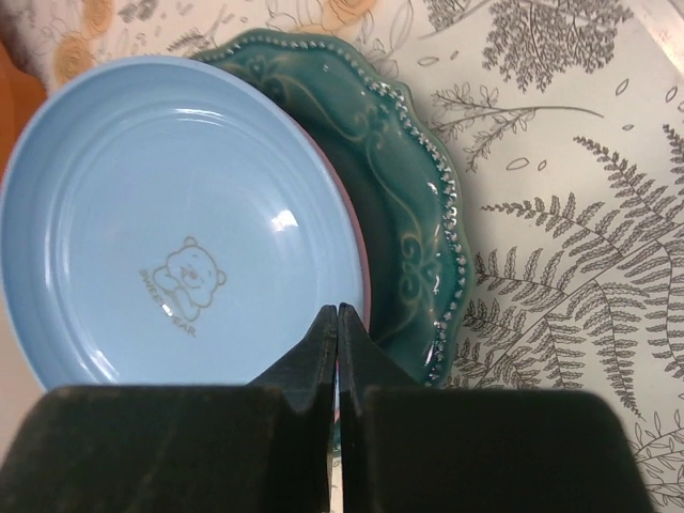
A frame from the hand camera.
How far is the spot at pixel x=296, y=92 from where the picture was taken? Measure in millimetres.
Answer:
189 mm
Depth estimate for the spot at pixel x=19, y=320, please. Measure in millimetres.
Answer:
225 mm
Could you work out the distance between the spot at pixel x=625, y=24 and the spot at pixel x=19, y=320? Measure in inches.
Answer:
12.2 in
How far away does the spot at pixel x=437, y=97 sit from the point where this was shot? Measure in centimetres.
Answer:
18.0 cm
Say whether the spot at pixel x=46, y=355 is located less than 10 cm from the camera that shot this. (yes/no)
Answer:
no
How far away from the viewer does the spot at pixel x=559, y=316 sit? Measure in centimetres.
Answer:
17.1 cm
